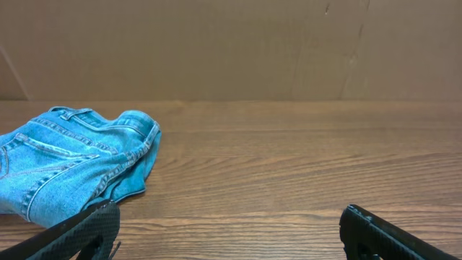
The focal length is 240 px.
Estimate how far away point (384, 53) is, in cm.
59.4
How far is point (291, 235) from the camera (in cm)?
27.9
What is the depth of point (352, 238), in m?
0.087
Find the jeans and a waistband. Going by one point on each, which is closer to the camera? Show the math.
Jeans: pixel (77, 156), depth ≈ 30.7 cm
Waistband: pixel (133, 119), depth ≈ 36.6 cm
Comparison: 30.7 < 36.6
Answer: jeans
